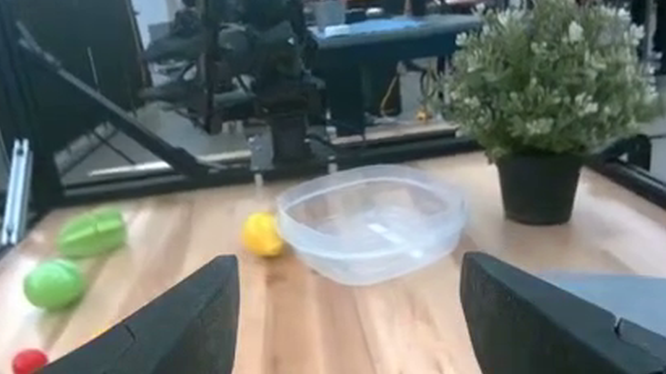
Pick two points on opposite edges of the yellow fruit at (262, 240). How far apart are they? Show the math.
Physical size ≈ 4.7 cm
Edge pixels: (252, 214), (268, 256)
Size in pixels = √((268 − 252)² + (256 − 214)²) = 45 px
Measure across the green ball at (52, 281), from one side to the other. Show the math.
Physical size ≈ 4.3 cm
Edge pixels: (46, 263), (61, 308)
Size in pixels = √((61 − 46)² + (308 − 263)²) = 47 px
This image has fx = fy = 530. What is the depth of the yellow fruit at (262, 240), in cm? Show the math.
Distance from the camera = focal length × physical size ÷ size in pixels = 530 × 4.7 ÷ 45 = 55.4 cm
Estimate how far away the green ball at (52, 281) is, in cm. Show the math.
Distance from the camera = focal length × physical size ÷ size in pixels = 530 × 4.3 ÷ 47 = 48.5 cm
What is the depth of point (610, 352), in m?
0.064
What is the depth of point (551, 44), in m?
0.448
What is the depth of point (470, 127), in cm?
47.7
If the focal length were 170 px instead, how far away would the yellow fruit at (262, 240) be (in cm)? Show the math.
Distance from the camera = focal length × physical size ÷ size in pixels = 170 × 4.7 ÷ 45 = 17.8 cm
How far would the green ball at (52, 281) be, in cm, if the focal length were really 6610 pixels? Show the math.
Distance from the camera = focal length × physical size ÷ size in pixels = 6610 × 4.3 ÷ 47 = 604.7 cm
